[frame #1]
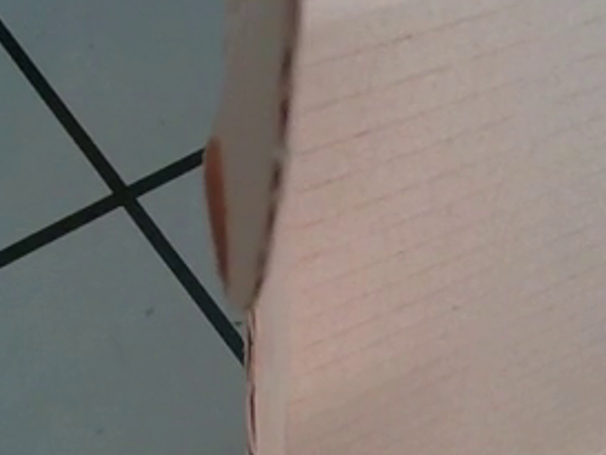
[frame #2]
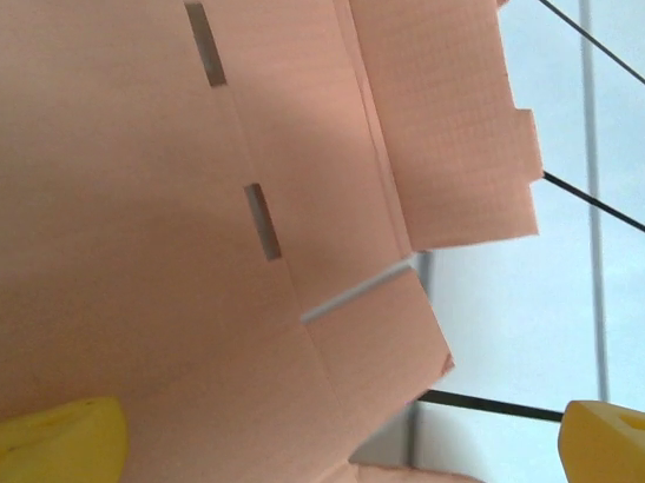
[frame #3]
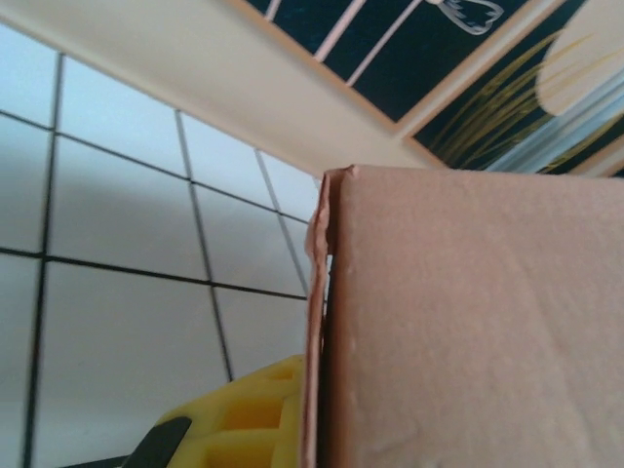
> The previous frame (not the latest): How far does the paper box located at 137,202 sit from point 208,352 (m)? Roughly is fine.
0.04 m
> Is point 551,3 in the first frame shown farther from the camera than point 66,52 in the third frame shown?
No
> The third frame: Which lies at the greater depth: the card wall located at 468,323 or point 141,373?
Point 141,373
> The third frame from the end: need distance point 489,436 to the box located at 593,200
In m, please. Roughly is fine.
0.04 m
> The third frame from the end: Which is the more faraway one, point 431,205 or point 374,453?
Point 374,453
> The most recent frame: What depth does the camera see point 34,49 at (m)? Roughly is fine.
0.28 m
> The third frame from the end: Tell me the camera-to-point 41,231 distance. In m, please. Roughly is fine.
0.20 m
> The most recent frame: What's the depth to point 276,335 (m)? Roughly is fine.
0.28 m
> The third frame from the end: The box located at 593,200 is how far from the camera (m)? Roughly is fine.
0.10 m
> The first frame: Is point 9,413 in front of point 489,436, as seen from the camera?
No
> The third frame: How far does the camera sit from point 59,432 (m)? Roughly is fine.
0.15 m
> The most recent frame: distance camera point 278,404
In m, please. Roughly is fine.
0.07 m
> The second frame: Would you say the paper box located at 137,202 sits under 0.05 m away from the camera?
No
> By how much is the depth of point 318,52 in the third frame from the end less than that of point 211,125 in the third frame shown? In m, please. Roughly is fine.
0.33 m
